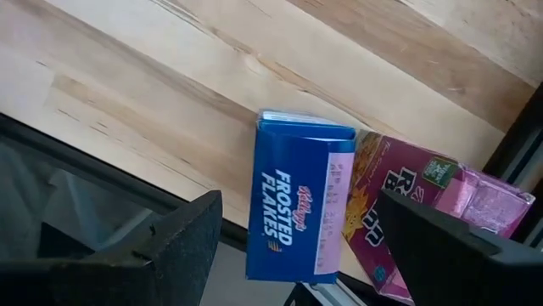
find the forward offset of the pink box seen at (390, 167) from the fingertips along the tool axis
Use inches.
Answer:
The pink box seen at (390, 167): 2.2 inches.
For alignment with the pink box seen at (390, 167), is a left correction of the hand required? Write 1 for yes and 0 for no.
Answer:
0
